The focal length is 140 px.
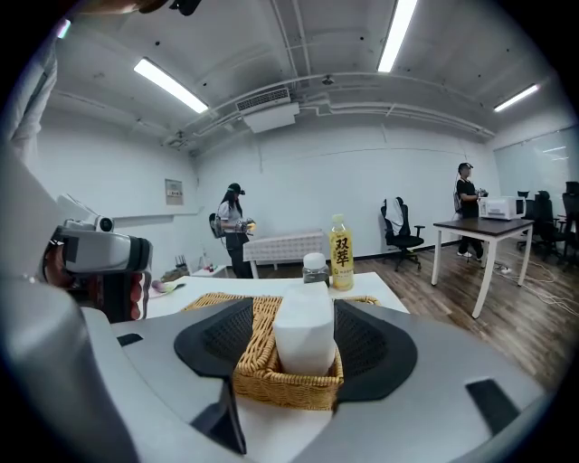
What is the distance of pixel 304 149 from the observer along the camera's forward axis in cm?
238.4

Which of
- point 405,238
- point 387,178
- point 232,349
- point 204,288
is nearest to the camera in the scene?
point 232,349

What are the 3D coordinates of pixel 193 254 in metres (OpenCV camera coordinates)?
(-2.184, 0.507, 2.687)

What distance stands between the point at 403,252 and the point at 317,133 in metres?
2.655

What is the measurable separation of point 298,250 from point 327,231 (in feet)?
3.570

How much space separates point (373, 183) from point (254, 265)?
97.34 inches

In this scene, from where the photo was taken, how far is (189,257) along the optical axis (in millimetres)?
2583

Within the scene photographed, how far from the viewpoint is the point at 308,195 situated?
2.471 m

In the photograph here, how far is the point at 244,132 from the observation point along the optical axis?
2.469 m

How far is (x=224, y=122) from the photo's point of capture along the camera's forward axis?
6.567 feet

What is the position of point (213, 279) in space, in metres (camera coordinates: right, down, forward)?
(-0.345, 0.215, 0.548)

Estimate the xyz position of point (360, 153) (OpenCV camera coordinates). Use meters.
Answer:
(1.338, -1.496, 2.202)

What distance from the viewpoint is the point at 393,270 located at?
5.700 ft

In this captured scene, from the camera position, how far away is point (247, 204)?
8.859 ft

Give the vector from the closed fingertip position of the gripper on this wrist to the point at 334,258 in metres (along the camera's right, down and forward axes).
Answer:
(0.120, 0.013, 0.228)

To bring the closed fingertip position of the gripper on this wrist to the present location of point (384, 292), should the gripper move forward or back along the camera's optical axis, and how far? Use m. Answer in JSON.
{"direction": "forward", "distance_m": 0.200}

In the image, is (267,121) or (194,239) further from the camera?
(194,239)

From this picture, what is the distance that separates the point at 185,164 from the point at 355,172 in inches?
144.41

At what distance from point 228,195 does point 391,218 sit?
8.518 feet

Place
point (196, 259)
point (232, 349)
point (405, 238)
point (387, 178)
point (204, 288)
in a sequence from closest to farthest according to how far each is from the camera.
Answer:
point (232, 349) → point (204, 288) → point (405, 238) → point (387, 178) → point (196, 259)

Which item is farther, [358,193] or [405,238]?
[358,193]

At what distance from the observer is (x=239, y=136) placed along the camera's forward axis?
8.415 feet

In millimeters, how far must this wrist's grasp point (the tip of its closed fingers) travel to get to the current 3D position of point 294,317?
32

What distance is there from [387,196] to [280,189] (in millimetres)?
2058

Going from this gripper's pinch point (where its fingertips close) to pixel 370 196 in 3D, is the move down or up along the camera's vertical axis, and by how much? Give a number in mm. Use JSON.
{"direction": "up", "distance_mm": 708}

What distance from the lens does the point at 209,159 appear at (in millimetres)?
2757
